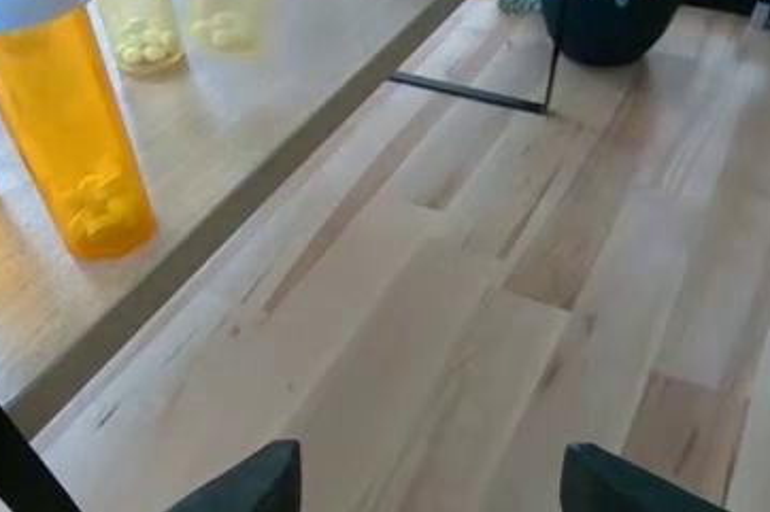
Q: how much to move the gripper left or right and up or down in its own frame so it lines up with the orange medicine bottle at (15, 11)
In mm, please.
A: 81 millimetres to the left, then 73 millimetres up
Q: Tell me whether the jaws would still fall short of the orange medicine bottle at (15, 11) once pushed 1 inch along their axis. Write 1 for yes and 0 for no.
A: 1
